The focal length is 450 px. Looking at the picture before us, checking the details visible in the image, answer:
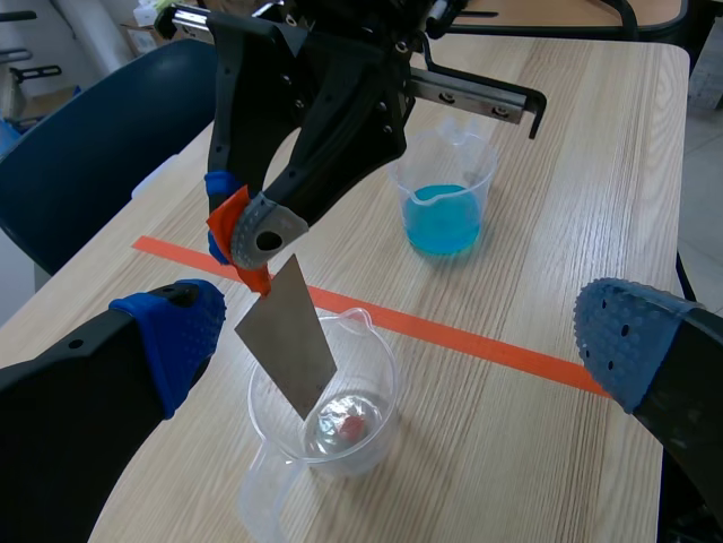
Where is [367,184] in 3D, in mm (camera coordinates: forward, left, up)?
(511, -4, 110)

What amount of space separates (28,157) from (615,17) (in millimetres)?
831

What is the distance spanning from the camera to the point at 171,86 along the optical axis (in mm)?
666

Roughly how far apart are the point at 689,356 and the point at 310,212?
11.4 centimetres

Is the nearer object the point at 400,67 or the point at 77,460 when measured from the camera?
the point at 77,460

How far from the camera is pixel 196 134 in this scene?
2.302 feet

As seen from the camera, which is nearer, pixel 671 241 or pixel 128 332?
pixel 128 332

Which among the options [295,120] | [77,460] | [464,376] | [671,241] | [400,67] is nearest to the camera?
[77,460]

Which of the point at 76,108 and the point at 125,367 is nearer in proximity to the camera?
the point at 125,367

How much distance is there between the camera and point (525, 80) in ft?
1.94

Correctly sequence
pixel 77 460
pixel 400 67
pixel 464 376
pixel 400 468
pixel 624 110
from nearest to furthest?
pixel 77 460, pixel 400 67, pixel 400 468, pixel 464 376, pixel 624 110

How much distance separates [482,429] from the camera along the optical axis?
323mm

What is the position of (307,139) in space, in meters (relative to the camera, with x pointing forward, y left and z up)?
(0.142, 0.018, 0.045)

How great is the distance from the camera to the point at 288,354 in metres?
0.23

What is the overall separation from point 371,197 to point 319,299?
14.4cm

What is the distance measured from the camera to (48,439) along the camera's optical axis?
6.6 centimetres

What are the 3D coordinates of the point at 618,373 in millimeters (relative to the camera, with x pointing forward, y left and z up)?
(89, -51, -19)

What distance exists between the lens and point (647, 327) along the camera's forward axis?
3.21 inches

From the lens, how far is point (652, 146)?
477 mm

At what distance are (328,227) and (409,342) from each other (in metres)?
0.17

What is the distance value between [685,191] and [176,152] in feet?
4.88

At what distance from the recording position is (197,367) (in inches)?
4.14

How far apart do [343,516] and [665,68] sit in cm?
64.3
